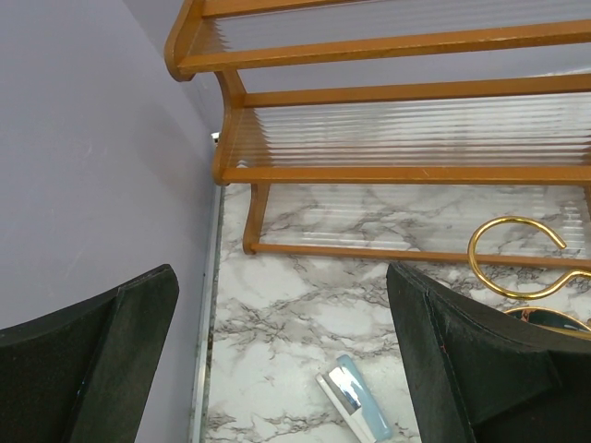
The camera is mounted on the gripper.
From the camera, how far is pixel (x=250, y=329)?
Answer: It's about 0.521 m away.
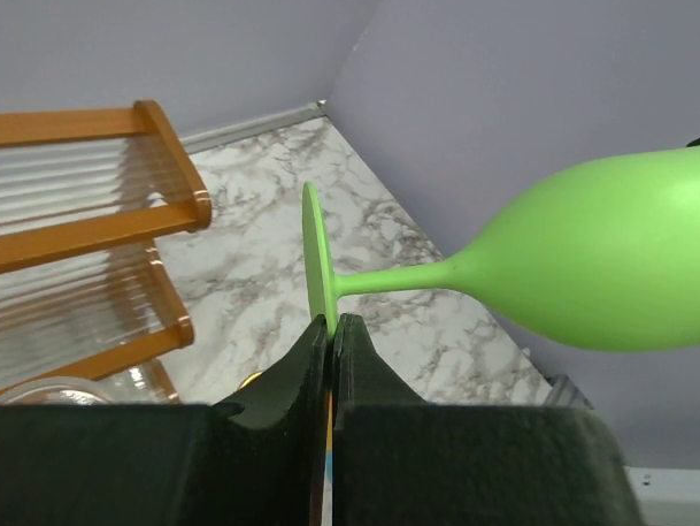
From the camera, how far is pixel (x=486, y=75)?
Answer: It's about 0.738 m away.
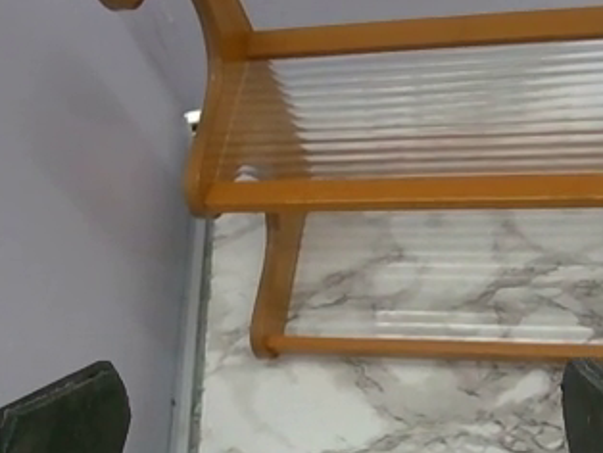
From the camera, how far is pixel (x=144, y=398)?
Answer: It's about 0.584 m away.
